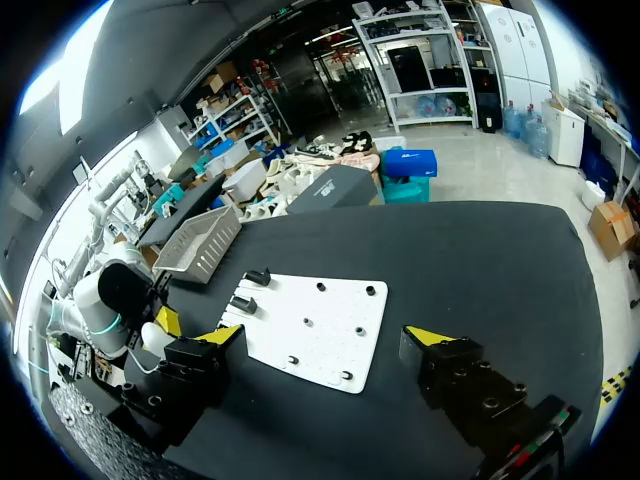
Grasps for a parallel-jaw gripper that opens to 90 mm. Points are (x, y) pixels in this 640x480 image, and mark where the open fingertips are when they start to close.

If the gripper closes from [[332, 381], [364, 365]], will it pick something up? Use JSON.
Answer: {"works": false, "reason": "slips"}

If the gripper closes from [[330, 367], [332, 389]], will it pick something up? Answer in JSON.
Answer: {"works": false, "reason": "misses"}

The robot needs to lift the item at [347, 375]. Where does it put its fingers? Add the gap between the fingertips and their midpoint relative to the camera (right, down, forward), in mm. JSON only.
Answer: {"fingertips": [[346, 387], [347, 363]], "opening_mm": 32, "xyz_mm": [27, 150, 223]}

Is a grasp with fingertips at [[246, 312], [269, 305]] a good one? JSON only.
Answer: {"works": false, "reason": "slips"}

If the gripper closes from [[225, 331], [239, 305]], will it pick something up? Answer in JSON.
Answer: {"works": false, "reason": "finger_hits_object"}

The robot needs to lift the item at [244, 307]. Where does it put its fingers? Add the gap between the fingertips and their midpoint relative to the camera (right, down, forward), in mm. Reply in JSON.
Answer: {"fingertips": [[239, 322], [253, 292]], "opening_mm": 63, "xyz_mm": [-142, 102, 358]}

